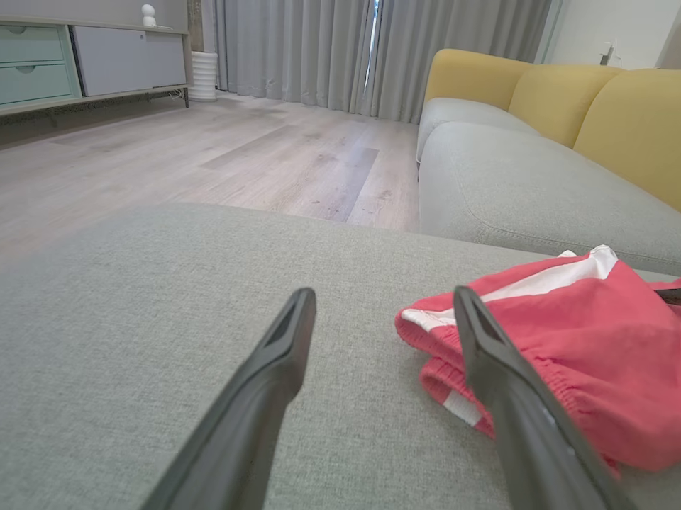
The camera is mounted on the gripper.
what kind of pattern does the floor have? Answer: it has a pale wood-grain look laid out in long planks.
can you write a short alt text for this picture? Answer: a gripper hovers over a grey cushioned surface with a crumpled red and white garment on it, in a living room with a yellow and grey sofa.
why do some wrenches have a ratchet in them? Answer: it lets you keep turning a bolt by swinging the handle back and forth without taking the wrench off each time.
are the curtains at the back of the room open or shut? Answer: almost fully shut
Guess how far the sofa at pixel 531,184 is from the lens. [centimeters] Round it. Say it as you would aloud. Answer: Sixty-five centimetres
